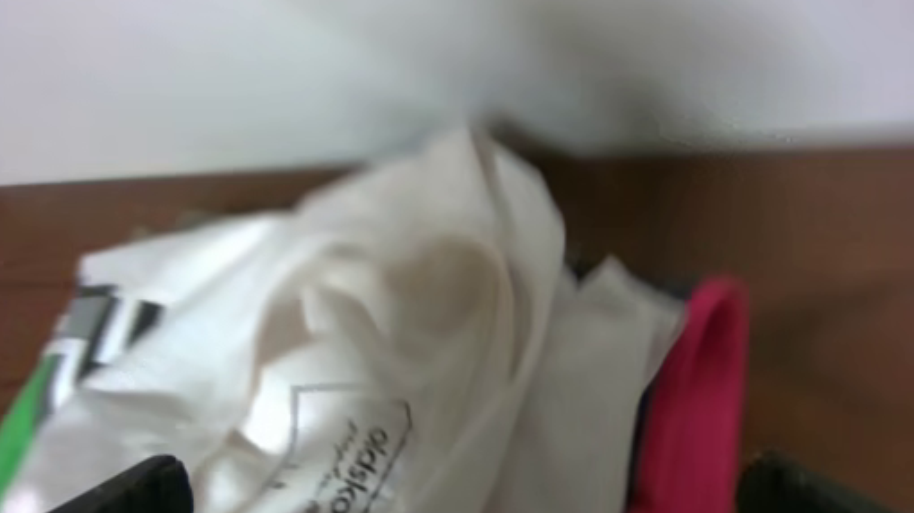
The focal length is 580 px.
Q1. Left or right: which way must the jaws travel to line up with the cloth @ (373, 359)?
A1. left

